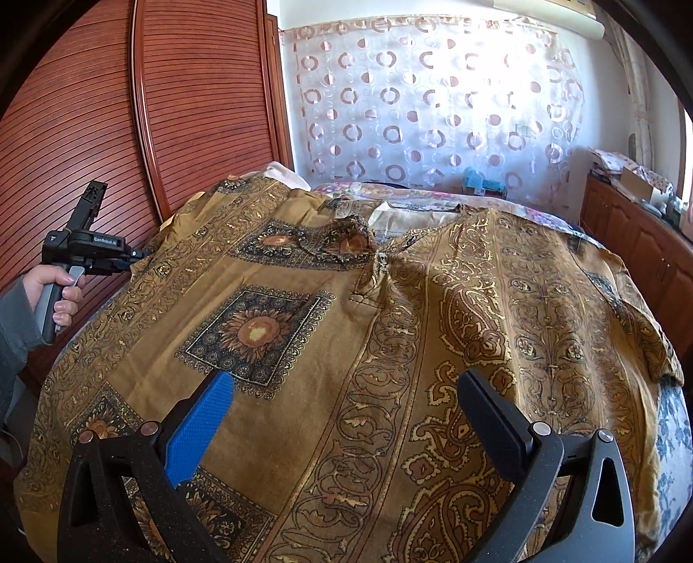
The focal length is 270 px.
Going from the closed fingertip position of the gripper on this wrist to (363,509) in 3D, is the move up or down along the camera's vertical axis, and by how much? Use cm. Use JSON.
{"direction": "down", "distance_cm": 7.0}

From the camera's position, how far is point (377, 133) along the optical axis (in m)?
1.708

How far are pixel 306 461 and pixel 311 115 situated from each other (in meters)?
2.282

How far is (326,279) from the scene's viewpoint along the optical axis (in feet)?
0.876

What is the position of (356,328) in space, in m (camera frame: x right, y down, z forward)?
(0.009, 0.024, 0.211)

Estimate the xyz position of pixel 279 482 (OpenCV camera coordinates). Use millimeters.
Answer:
(-36, 101, 121)

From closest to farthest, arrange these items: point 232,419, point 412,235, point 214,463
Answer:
point 214,463 → point 232,419 → point 412,235

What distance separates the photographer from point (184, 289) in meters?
0.276

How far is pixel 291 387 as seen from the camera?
0.173 metres

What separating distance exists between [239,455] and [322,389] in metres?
0.070

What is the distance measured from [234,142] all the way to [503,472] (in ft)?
3.940

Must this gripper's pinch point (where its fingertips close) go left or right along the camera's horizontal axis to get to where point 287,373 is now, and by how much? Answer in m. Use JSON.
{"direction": "left", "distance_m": 0.041}

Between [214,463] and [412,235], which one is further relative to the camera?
[412,235]

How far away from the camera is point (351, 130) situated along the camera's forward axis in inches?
69.50

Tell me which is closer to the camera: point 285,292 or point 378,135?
point 285,292

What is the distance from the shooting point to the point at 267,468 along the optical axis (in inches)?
5.02

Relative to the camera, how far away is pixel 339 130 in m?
1.796

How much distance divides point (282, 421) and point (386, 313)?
119 millimetres

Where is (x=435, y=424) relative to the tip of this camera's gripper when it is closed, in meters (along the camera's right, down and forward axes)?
(0.052, 0.037, 0.012)

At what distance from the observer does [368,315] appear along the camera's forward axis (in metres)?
0.221

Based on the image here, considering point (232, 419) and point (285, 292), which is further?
point (285, 292)

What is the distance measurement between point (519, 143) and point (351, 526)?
6.887ft

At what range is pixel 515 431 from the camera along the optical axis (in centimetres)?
6.2

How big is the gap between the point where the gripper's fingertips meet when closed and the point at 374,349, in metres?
0.068

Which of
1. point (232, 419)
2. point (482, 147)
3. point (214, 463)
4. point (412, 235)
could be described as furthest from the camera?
point (482, 147)

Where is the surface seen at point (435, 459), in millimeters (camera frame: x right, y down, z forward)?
(50, 88, 123)

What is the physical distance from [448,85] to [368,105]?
1.985 feet
